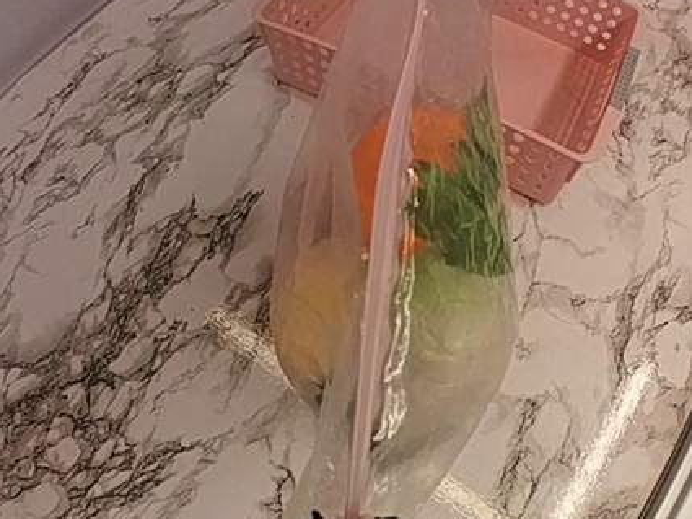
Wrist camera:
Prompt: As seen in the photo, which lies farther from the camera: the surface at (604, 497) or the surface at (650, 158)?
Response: surface at (650, 158)

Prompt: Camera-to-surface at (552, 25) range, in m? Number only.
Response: 0.485

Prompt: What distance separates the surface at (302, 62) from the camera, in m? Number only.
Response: 0.433

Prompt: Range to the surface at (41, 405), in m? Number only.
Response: 0.371

